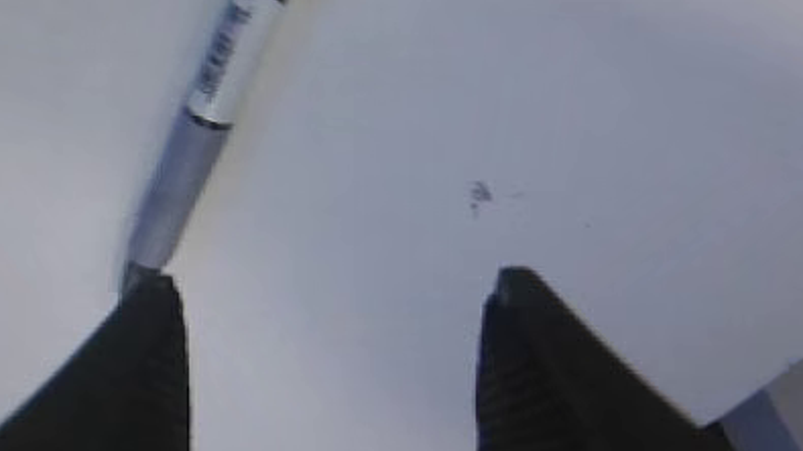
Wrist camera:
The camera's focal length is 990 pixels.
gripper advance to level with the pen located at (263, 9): 0.100 meters.
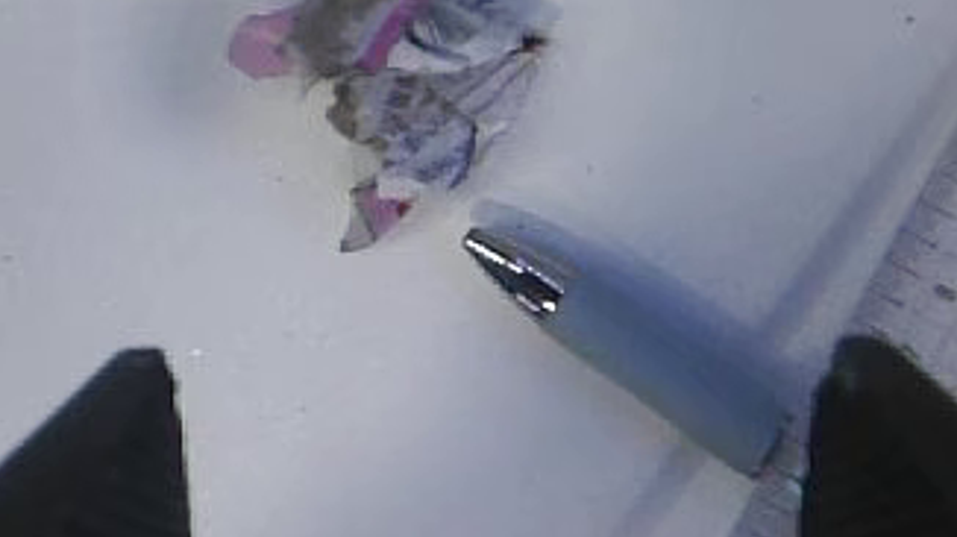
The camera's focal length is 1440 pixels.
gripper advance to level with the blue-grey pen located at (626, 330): 0.079 meters.
